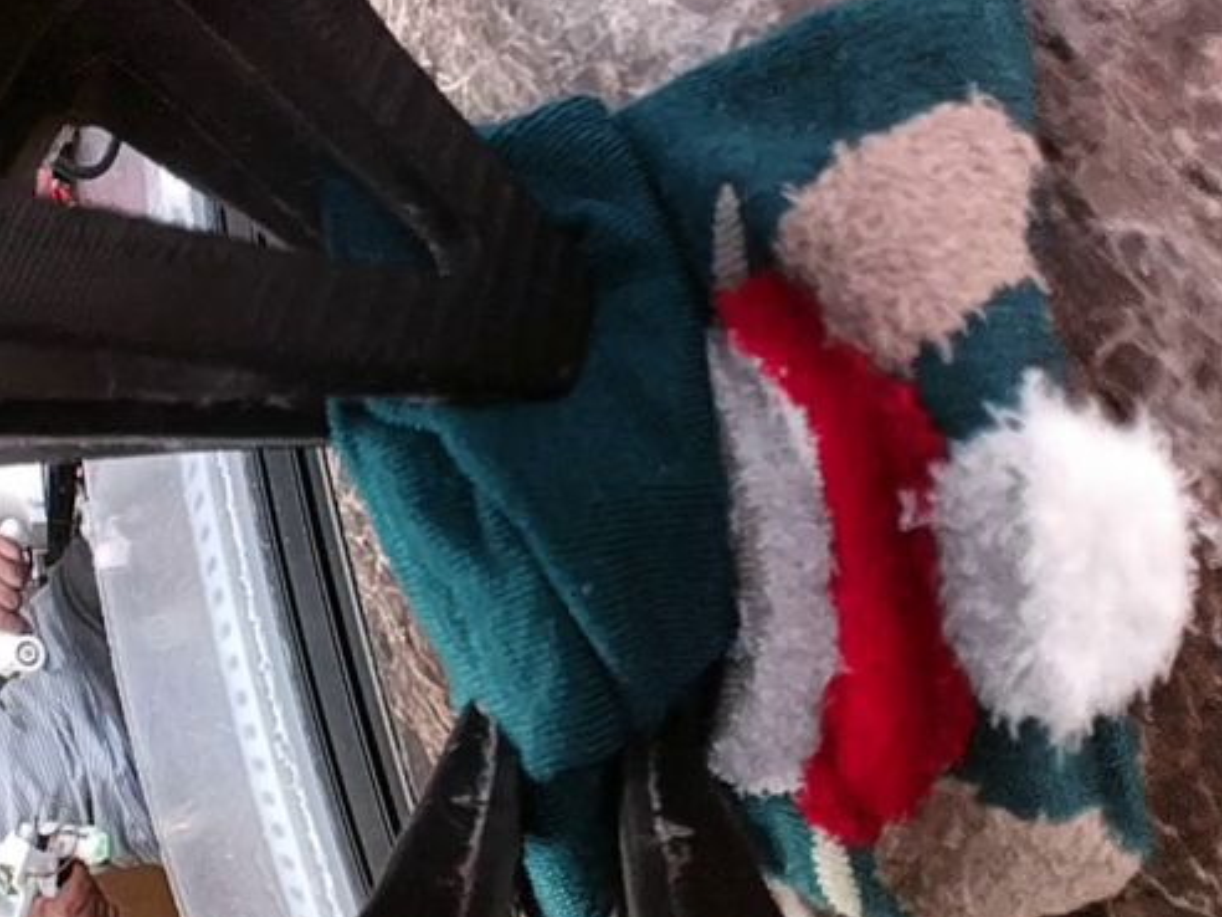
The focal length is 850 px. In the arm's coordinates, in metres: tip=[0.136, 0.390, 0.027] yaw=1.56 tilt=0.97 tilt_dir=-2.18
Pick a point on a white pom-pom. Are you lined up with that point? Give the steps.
White pom-pom: at (1061, 510)
Spot straight below the gripper: (706, 692)
Error right in the picture ≈ 0.039 m
Error up in the picture ≈ 0.027 m
Picture right, in the arm's axes = (cos(yaw), sin(yaw)) = (cos(1.56), sin(1.56)) = (0.011, 1.000)
Picture up, in the arm's axes = (-sin(yaw), cos(yaw)) = (-1.000, 0.011)
Move = error right × picture right + error up × picture up = 0.039 × (0.011, 1.000) + 0.027 × (-1.000, 0.011) = (-0.027, 0.039) m
New position = tip + move = (0.136, 0.390) + (-0.027, 0.039) = (0.109, 0.429) m
Distance to move = √((-0.027)² + 0.039²) = 0.047 m
Lined up (within 0.02 m)? 0.047 ≥ 0.02, so no
